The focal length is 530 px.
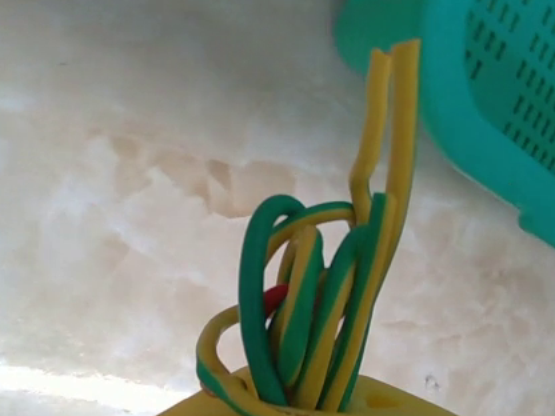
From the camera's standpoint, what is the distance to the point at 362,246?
7.1cm

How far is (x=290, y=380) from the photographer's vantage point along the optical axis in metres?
0.07

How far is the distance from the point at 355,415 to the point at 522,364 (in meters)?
0.30

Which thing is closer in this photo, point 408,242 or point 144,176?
point 144,176

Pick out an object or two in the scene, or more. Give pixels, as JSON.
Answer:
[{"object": "cables", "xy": [316, 287]}]

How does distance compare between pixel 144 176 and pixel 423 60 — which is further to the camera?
pixel 144 176

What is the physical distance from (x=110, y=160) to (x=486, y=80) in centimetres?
17.8

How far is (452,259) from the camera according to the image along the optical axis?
273 mm

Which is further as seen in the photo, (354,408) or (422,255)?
(422,255)

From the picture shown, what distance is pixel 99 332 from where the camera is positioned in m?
0.20

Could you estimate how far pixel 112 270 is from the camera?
0.20 metres

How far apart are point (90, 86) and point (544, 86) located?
223 mm

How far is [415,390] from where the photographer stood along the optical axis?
11.19 inches

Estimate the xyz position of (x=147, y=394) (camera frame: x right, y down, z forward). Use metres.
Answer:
(-0.052, 0.075, 0.215)

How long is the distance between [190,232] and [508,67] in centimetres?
17.5

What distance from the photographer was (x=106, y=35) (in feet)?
0.58

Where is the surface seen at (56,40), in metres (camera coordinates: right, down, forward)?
(-0.071, -0.054, 0.172)

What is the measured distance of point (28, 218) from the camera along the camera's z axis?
18.1 centimetres
